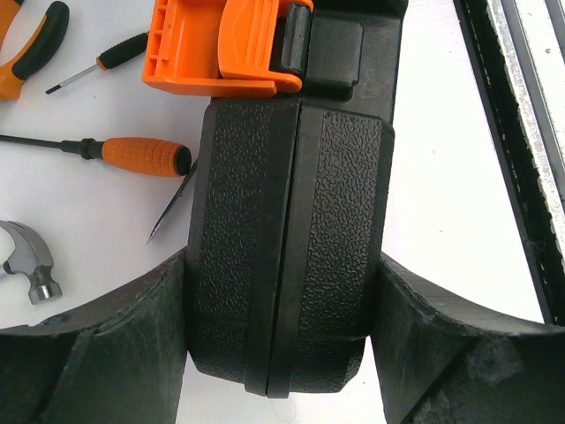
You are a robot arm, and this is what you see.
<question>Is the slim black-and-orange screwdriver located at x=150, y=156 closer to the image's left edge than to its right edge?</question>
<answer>yes</answer>
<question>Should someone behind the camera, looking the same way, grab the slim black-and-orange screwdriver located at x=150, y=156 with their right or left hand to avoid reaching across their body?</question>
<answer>left</answer>
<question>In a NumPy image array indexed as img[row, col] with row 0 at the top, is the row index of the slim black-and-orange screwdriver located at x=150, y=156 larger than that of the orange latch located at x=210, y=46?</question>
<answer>yes</answer>
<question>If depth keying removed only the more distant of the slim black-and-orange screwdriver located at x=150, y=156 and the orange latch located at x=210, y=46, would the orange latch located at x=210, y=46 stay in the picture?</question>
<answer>yes</answer>
